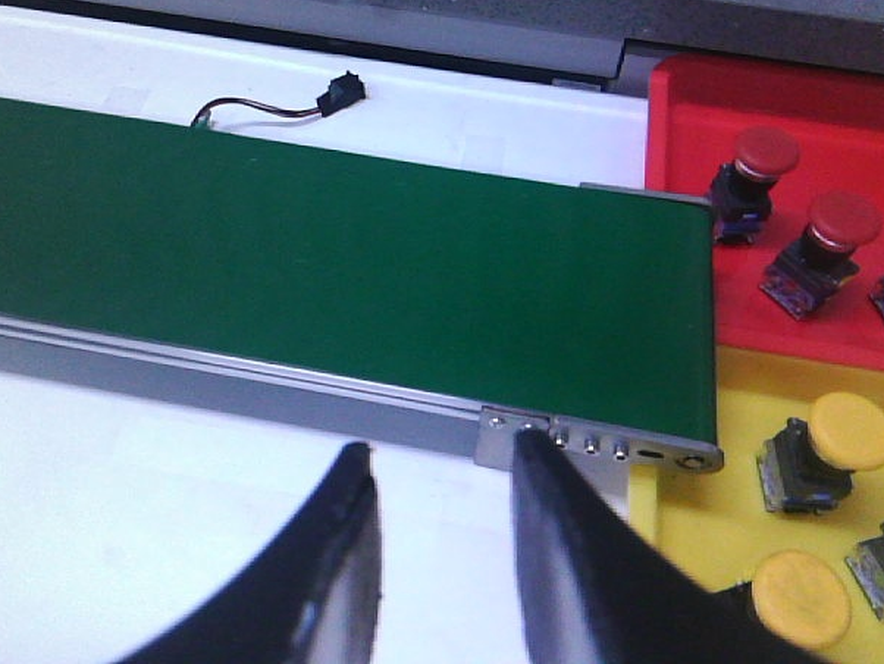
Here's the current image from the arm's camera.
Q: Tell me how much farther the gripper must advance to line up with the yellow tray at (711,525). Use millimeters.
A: 219 millimeters
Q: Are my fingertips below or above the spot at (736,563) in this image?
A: above
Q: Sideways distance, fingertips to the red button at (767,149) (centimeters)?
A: right: 18.9 centimeters
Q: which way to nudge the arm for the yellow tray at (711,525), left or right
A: right
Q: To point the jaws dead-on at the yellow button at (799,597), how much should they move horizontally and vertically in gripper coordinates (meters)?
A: right: 0.140 meters, down: 0.144 meters
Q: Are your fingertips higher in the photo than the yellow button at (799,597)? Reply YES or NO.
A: YES
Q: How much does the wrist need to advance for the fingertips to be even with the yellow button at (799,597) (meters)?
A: 0.133 meters
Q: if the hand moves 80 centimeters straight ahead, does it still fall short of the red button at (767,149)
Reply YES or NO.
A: NO
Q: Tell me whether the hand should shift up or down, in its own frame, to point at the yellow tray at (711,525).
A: down
